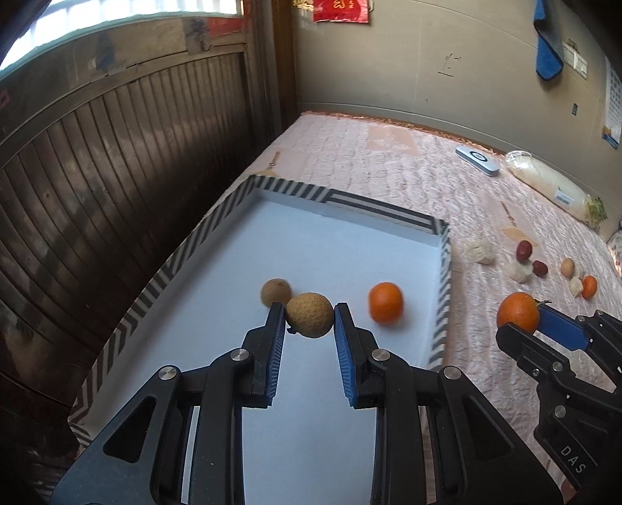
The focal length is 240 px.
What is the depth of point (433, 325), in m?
0.162
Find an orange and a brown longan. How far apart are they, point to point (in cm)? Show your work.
Orange: pixel (386, 303), depth ~ 16.0 cm
Brown longan: pixel (310, 321), depth ~ 11.2 cm
Gap across the image ~ 5.4 cm
Depth gap = 16.0 - 11.2 = 4.8 cm
Total distance = sqrt(gap across the image**2 + depth gap**2) = sqrt(5.4**2 + 4.8**2) = 7.2 cm
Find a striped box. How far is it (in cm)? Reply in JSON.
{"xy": [342, 202], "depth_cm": 24.2}
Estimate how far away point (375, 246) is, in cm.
23.1
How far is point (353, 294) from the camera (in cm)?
19.7
